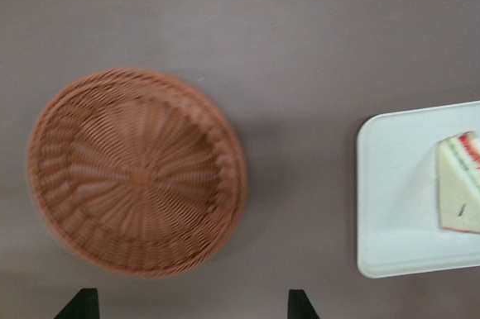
**Question:** How do I reposition the tool tip sideways and up or down so it's aimed at the dark wicker basket at (136,171) (cm)? Format: JSON Positive means right and down.
**Answer:** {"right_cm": -10.7, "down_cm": -3.0}

**Question:** Along the viewing direction, how far away is the cream tray at (395,195) (cm)? Format: JSON
**Answer:** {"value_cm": 48.6}

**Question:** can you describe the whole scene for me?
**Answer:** a round brown woven basket sits on the left of a plain greyish-brown surface, seen from above. on the right, partly cut off, is a white tray with a pale wedge that looks like a sandwich or slice of cake. two dark gripper tips poke in at the bottom edge.

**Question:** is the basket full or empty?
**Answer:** the basket is empty.

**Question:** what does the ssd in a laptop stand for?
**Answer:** solid-state drive

**Question:** Is the target, the cream tray at (395,195), left or right of where the fingers are? Format: JSON
**Answer:** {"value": "right"}

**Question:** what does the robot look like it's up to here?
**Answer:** it may be getting ready to move the wedge-shaped food item between the tray and the basket, though that's not certain from one photo.

